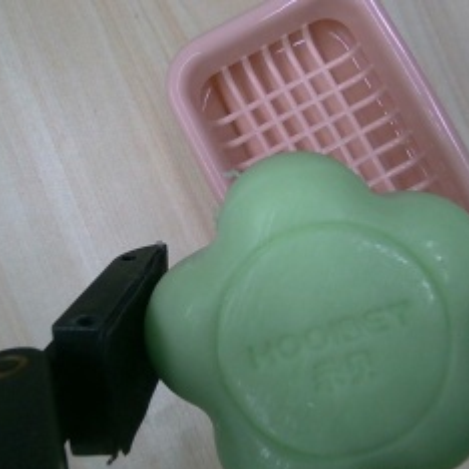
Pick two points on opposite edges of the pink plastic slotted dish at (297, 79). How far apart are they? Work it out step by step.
Real span ≈ 10.3 cm
Edge pixels: (168, 76), (452, 128)
Span in pixels = sqrt((452 - 168)^2 + (128 - 76)^2) = 289 px
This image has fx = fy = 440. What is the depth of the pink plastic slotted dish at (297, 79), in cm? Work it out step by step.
Depth = focal length * real span / span in pixels = 440 * 10.3 / 289 = 15.7 cm
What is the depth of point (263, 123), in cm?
17.6
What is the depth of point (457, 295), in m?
0.072
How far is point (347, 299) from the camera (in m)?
0.069
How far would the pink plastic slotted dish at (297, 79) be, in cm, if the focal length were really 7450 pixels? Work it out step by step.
Depth = focal length * real span / span in pixels = 7450 * 10.3 / 289 = 265.5 cm
